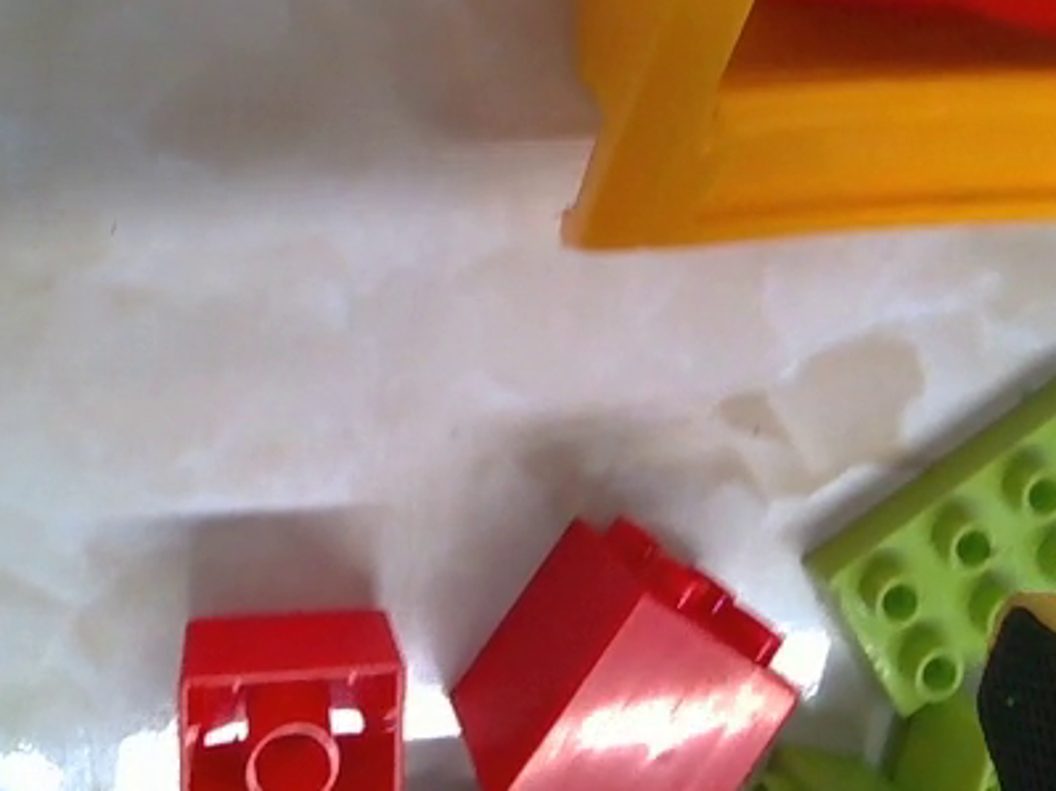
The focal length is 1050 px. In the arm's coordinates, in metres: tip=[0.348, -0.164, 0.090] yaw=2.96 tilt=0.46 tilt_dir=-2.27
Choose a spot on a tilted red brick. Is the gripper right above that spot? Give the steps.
Tilted red brick: at (625, 702)
Going straight down, the gripper lands at: (353, 445)
Gap right in the picture ~ 0.034 m
Gap up in the picture ~ -0.031 m
Picture right, in the arm's axes = (cos(yaw), sin(yaw)) = (cos(2.96), sin(2.96)) = (-0.984, 0.181)
Picture up, in the arm's axes = (-sin(yaw), cos(yaw)) = (-0.181, -0.984)
Move = gap right * picture right + gap up * picture up = 0.034 * (-0.984, 0.181) + (-0.031) * (-0.181, -0.984) = (-0.028, 0.037) m
Goal = tip + move = (0.348, -0.164) + (-0.028, 0.037) = (0.320, -0.127) m
Length of the move = sqrt((-0.028)**2 + 0.037**2) = 0.046 m
Lined up (within 0.02 m)? 0.046 >= 0.02, so no
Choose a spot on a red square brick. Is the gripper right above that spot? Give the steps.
Red square brick: at (289, 781)
Going straight down, the gripper lands at: (353, 445)
Gap right in the picture ~ -0.012 m
Gap up in the picture ~ -0.044 m
Picture right, in the arm's axes = (cos(yaw), sin(yaw)) = (cos(2.96), sin(2.96)) = (-0.984, 0.181)
Picture up, in the arm's axes = (-sin(yaw), cos(yaw)) = (-0.181, -0.984)
Move = gap right * picture right + gap up * picture up = -0.012 * (-0.984, 0.181) + (-0.044) * (-0.181, -0.984) = (0.020, 0.041) m
Goal = tip + move = (0.348, -0.164) + (0.020, 0.041) = (0.368, -0.123) m
Length of the move = sqrt(0.020**2 + 0.041**2) = 0.046 m
Lined up (within 0.02 m)? 0.046 >= 0.02, so no
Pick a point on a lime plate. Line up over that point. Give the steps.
Lime plate: at (996, 530)
Going straight down, the gripper lands at: (353, 445)
Gap right in the picture ~ 0.111 m
Gap up in the picture ~ -0.018 m
Picture right, in the arm's axes = (cos(yaw), sin(yaw)) = (cos(2.96), sin(2.96)) = (-0.984, 0.181)
Picture up, in the arm's axes = (-sin(yaw), cos(yaw)) = (-0.181, -0.984)
Move = gap right * picture right + gap up * picture up = 0.111 * (-0.984, 0.181) + (-0.018) * (-0.181, -0.984) = (-0.106, 0.038) m
Goal = tip + move = (0.348, -0.164) + (-0.106, 0.038) = (0.242, -0.126) m
Length of the move = sqrt((-0.106)**2 + 0.038**2) = 0.113 m
Lined up already (within 0.02 m)? 0.113 >= 0.02, so no
